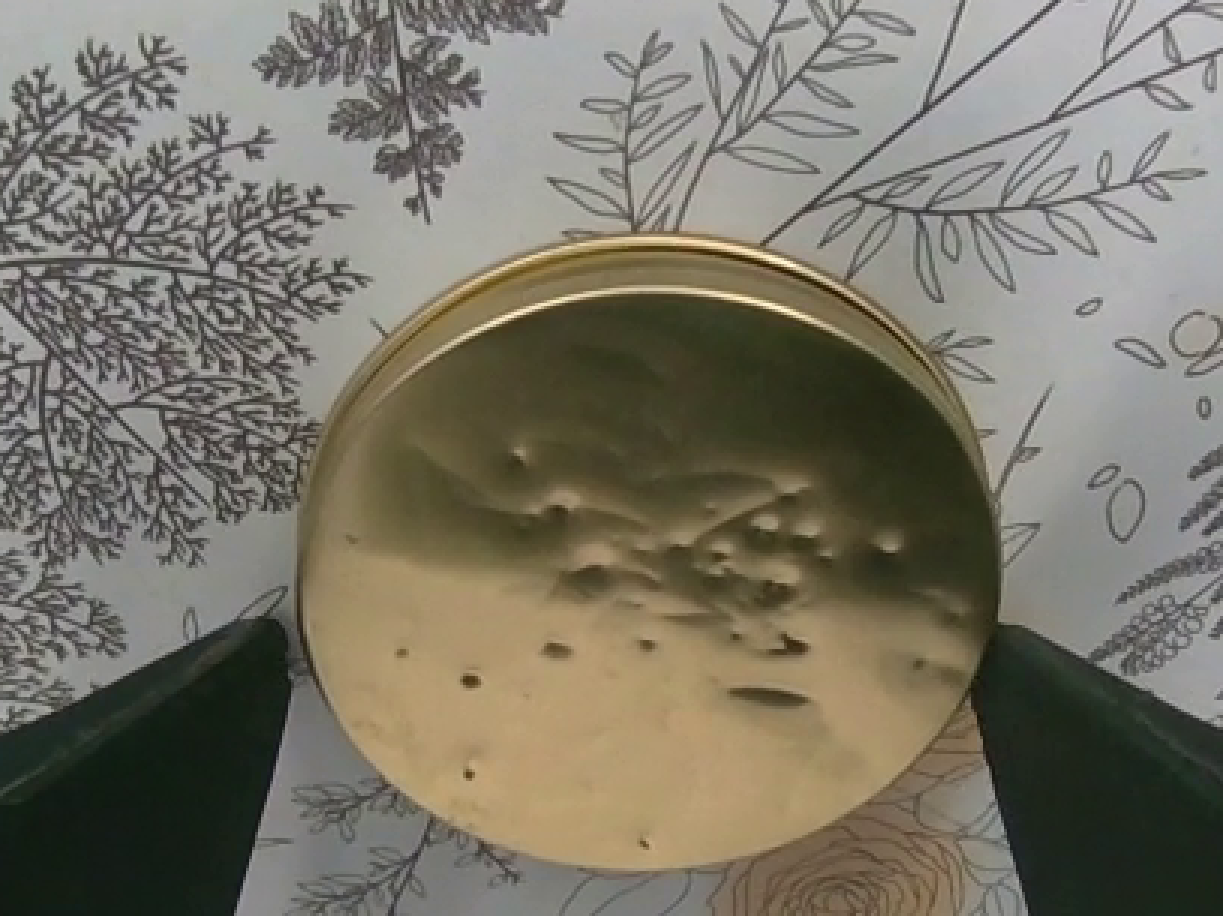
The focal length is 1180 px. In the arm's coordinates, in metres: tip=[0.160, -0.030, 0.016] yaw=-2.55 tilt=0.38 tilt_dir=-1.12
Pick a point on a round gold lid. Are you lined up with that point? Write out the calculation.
Round gold lid: at (647, 563)
Spot straight below the gripper: (629, 649)
Gap right in the image ≈ 0.001 m
Gap up in the image ≈ 0.018 m
Image right, in the arm's axes = (cos(yaw), sin(yaw)) = (cos(-2.55), sin(-2.55)) = (-0.830, -0.558)
Image up, in the arm's axes = (-sin(yaw), cos(yaw)) = (0.558, -0.830)
Move = gap right × image right + gap up × image up = 0.001 × (-0.830, -0.558) + 0.018 × (0.558, -0.830) = (0.009, -0.015) m
Target = tip + move = (0.160, -0.030) + (0.009, -0.015) = (0.169, -0.045) m
Length of the move = √(0.009² + (-0.015)²) = 0.017 m
Lined up (within 0.02 m)? 0.017 < 0.02, so yes
